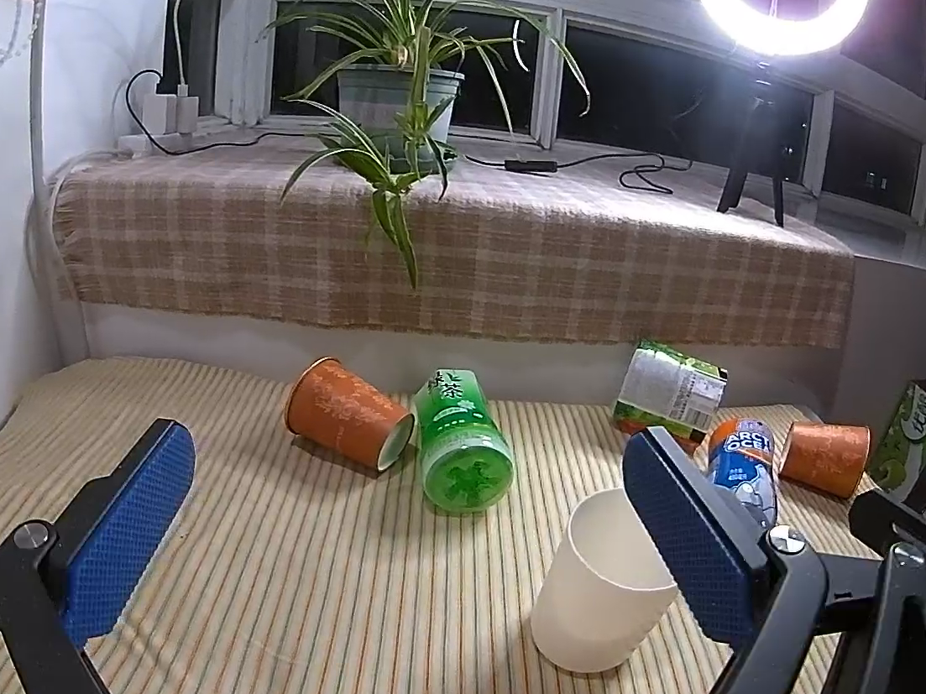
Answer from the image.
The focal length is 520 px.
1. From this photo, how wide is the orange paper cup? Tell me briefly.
About 6 centimeters.
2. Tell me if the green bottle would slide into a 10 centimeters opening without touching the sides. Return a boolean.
true
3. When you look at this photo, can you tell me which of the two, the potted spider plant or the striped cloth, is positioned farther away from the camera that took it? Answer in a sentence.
My answer is the potted spider plant.
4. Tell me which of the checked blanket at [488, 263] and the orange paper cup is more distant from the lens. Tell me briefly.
The checked blanket.
